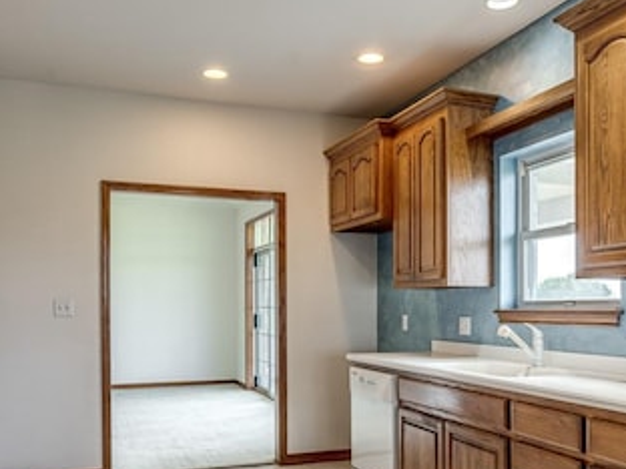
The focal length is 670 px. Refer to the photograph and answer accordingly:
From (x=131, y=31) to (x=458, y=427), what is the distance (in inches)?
111

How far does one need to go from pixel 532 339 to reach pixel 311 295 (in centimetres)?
221

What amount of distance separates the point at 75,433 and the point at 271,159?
97.4 inches

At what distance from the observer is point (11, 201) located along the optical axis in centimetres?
483

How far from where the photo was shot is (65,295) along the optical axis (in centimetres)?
486

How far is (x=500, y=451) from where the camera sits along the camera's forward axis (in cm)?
264

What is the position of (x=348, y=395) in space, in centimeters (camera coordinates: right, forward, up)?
(30, 538, -133)

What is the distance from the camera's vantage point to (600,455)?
2.08m

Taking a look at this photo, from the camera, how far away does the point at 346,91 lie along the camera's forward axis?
5.01 metres

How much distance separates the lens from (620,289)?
291cm

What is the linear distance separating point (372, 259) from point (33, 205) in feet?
8.29

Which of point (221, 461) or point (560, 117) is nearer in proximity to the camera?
point (560, 117)

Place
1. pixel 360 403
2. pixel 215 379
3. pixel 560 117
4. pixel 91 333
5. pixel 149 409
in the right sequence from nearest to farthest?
pixel 560 117, pixel 360 403, pixel 91 333, pixel 149 409, pixel 215 379

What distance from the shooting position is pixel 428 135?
13.6 ft

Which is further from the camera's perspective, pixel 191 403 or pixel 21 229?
pixel 191 403

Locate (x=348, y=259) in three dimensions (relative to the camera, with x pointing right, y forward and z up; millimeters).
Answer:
(303, 5519, -216)

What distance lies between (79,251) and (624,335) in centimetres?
368

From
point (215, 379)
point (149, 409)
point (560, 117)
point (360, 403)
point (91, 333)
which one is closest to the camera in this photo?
point (560, 117)

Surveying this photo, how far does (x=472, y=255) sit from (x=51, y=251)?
290 cm

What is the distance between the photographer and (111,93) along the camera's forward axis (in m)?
5.11

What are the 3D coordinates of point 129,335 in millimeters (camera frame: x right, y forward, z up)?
(-2631, 9985, -1501)

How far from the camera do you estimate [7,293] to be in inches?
187

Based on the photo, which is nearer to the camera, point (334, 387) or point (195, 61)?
point (195, 61)
